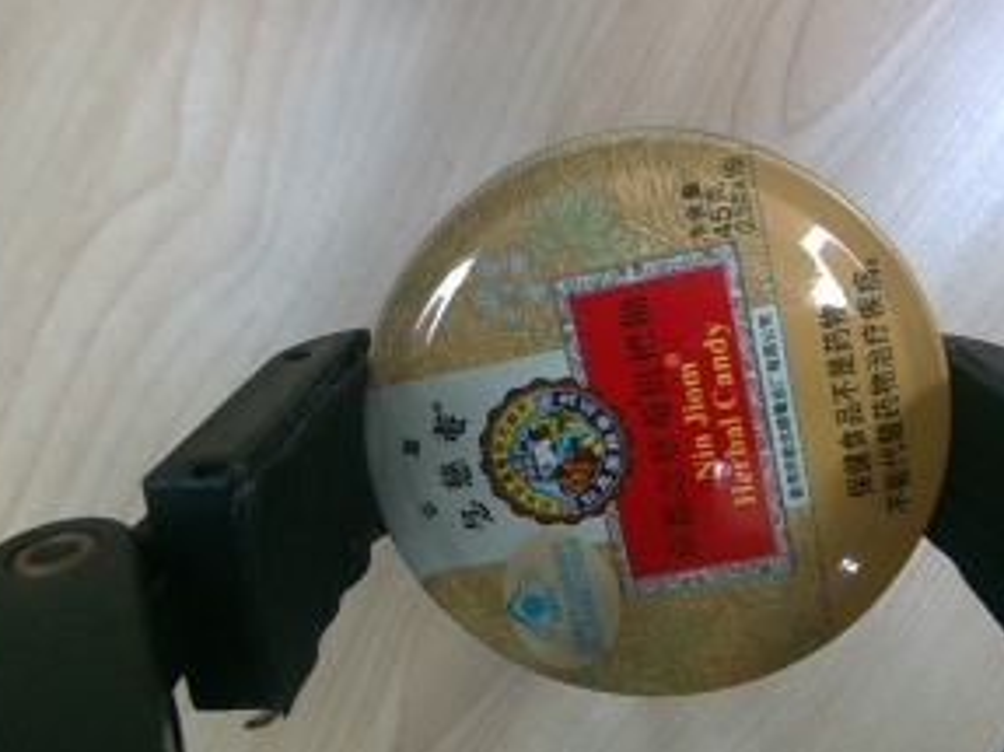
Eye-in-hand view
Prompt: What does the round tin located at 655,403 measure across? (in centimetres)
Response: 6.8

